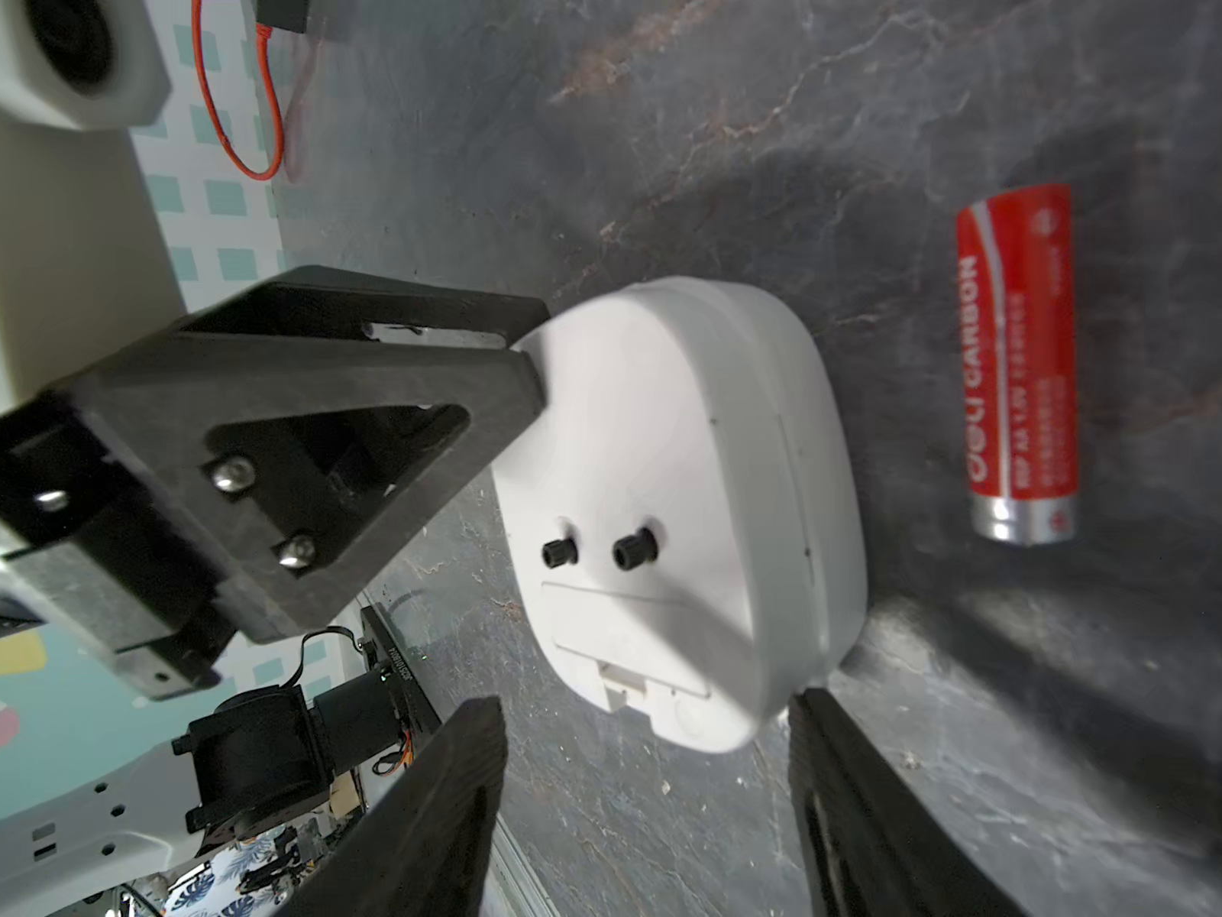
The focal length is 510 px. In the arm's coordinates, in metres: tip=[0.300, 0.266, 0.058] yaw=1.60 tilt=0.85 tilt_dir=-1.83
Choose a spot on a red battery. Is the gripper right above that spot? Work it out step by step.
Red battery: pixel (1022, 364)
Spot straight below the gripper: (700, 697)
Offset right in the picture ≈ 0.040 m
Offset up in the picture ≈ 0.065 m
Picture right, in the arm's axes = (cos(yaw), sin(yaw)) = (cos(1.60), sin(1.60)) = (-0.029, 1.000)
Picture up, in the arm's axes = (-sin(yaw), cos(yaw)) = (-1.000, -0.029)
Move = offset right × picture right + offset up × picture up = 0.040 × (-0.029, 1.000) + 0.065 × (-1.000, -0.029) = (-0.066, 0.038) m
Target = tip + move = (0.300, 0.266) + (-0.066, 0.038) = (0.234, 0.304) m
Distance to move = √((-0.066)² + 0.038²) = 0.076 m
Lined up (within 0.02 m)? 0.076 ≥ 0.02, so no
